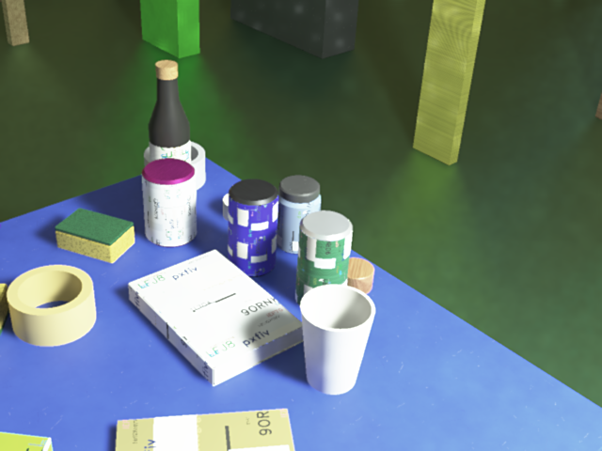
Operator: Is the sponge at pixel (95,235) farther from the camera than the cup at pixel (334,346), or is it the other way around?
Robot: The sponge.
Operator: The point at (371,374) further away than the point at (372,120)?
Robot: No.
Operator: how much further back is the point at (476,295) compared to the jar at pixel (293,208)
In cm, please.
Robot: Approximately 99.0 centimetres.
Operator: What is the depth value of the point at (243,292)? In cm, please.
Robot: Approximately 102.5 centimetres.
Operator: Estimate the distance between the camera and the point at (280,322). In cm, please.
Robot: Approximately 97.9 centimetres.
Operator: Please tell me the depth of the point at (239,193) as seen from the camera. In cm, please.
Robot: Approximately 104.7 centimetres.
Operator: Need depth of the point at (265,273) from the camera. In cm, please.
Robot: Approximately 109.9 centimetres.
